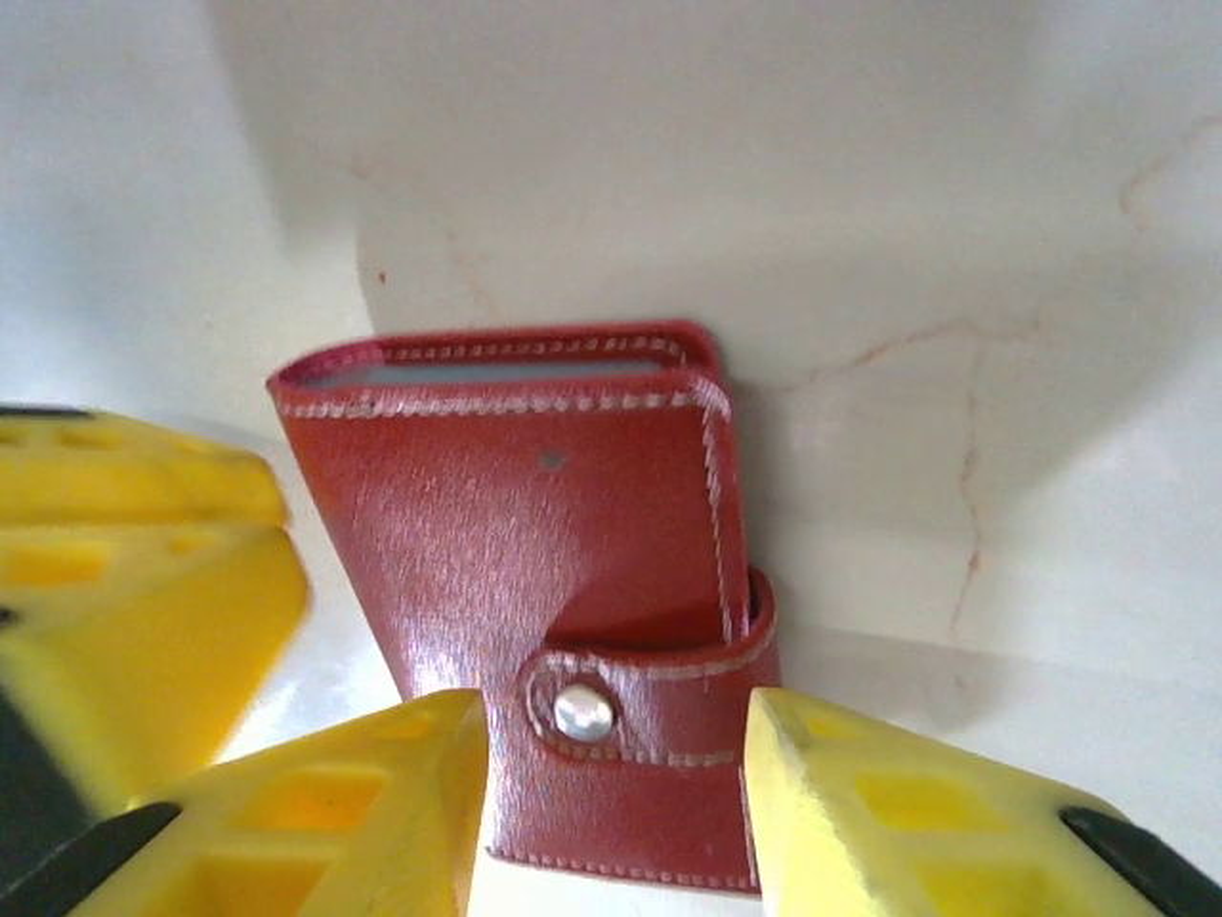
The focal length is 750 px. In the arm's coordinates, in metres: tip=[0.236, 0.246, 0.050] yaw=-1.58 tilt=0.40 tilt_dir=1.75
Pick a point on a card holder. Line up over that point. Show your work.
Card holder: at (537, 518)
Spot straight below the gripper: (666, 631)
Offset right in the picture ≈ -0.019 m
Offset up in the picture ≈ 0.015 m
Picture right, in the arm's axes = (cos(yaw), sin(yaw)) = (cos(-1.58), sin(-1.58)) = (-0.009, -1.000)
Picture up, in the arm's axes = (-sin(yaw), cos(yaw)) = (1.000, -0.009)
Move = offset right · picture right + offset up · picture up = -0.019 · (-0.009, -1.000) + 0.015 · (1.000, -0.009) = (0.015, 0.019) m
Target = tip + move = (0.236, 0.246) + (0.015, 0.019) = (0.251, 0.265) m
Length of the move = √(0.015² + 0.019²) = 0.024 m
Lined up before moving (within 0.02 m)? 0.024 ≥ 0.02, so no
